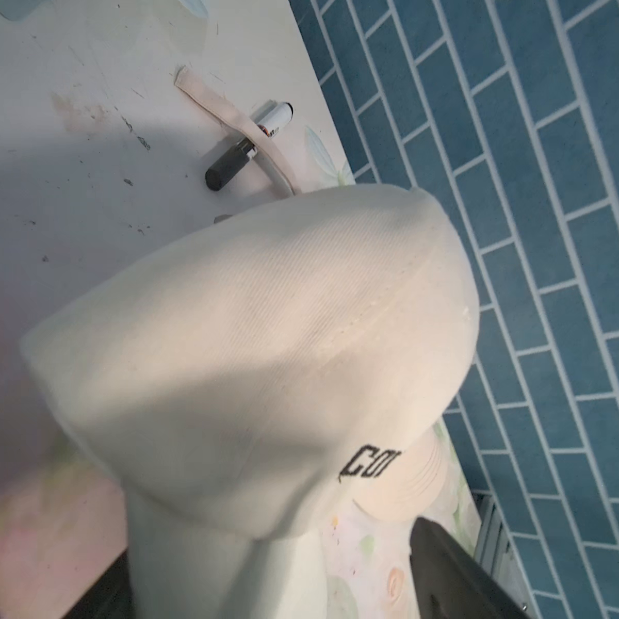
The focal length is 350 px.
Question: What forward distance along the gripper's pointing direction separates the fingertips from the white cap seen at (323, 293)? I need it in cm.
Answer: 2.3 cm.

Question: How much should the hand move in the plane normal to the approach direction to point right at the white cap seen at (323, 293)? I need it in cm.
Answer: 0.9 cm right, 5.6 cm up.

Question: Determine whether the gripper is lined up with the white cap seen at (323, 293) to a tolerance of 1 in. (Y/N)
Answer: N.

